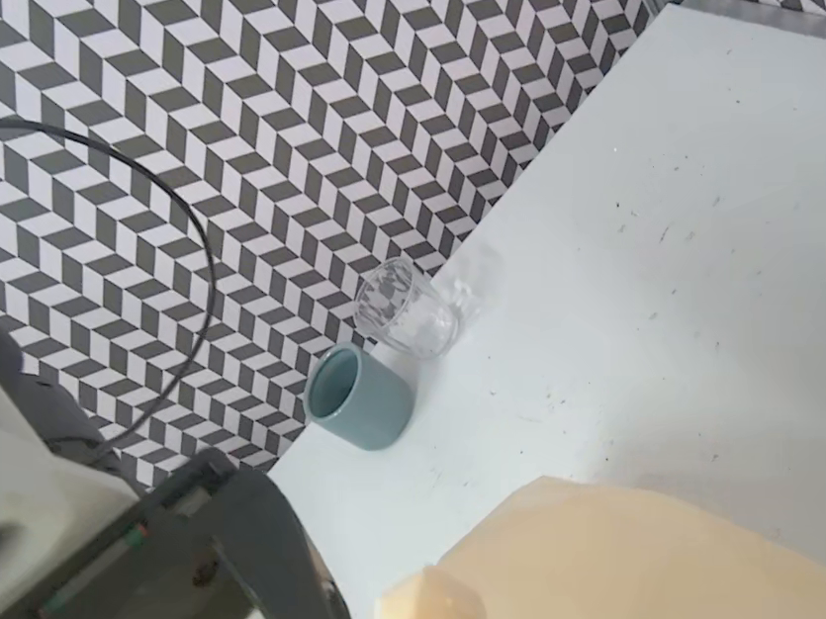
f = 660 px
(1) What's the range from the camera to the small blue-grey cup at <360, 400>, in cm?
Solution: Around 58.0 cm
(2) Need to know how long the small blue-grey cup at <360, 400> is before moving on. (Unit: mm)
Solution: Around 102 mm
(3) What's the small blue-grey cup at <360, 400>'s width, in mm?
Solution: Around 69 mm
